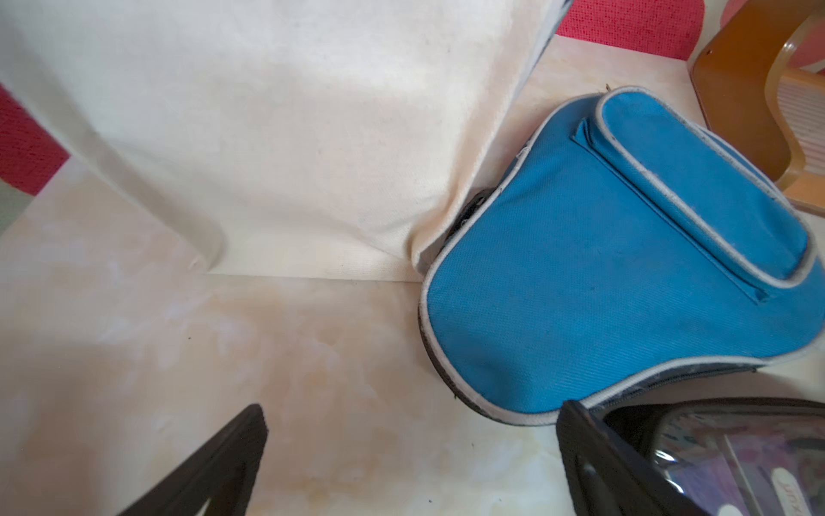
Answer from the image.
does the bag at (631, 271) fall within 3.5 inches of gripper tips
True or false? False
